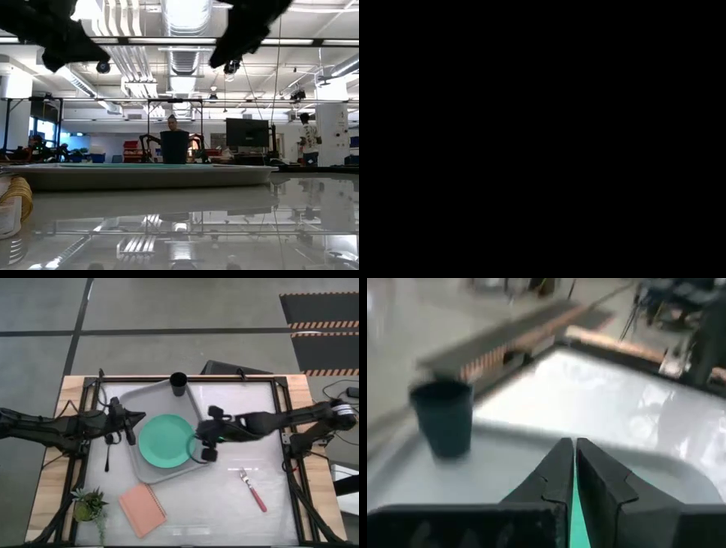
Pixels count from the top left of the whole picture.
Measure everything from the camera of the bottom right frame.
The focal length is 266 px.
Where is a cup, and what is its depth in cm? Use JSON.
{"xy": [443, 418], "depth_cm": 33.1}
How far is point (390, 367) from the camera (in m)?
2.290
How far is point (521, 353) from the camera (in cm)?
66.8
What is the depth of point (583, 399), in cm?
57.2
